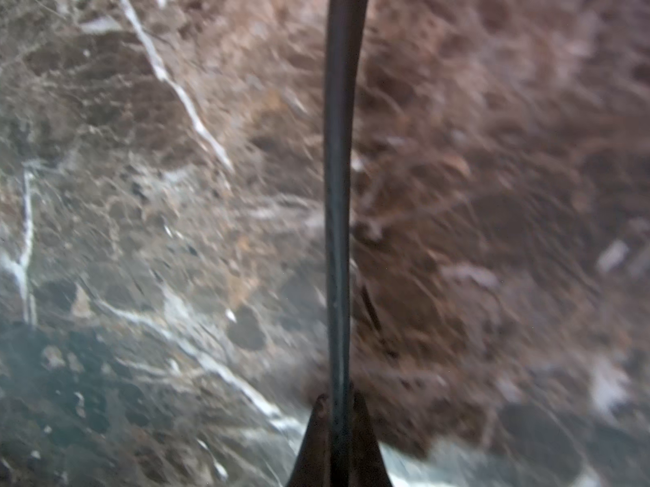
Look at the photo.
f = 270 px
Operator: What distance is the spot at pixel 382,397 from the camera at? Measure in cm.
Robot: 9.2 cm
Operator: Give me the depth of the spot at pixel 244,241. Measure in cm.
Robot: 10.2 cm
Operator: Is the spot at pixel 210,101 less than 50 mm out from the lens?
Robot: no
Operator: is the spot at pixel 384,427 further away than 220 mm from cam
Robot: no
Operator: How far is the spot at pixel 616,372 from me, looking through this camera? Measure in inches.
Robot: 2.8 in
